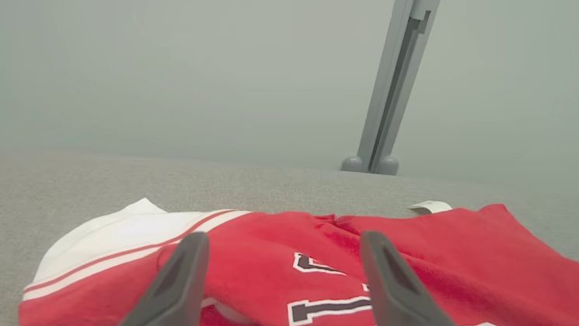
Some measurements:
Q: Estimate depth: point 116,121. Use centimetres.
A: 66.6
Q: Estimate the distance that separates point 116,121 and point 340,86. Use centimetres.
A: 38.7
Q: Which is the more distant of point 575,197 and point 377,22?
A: point 377,22
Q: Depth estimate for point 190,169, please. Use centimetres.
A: 39.3
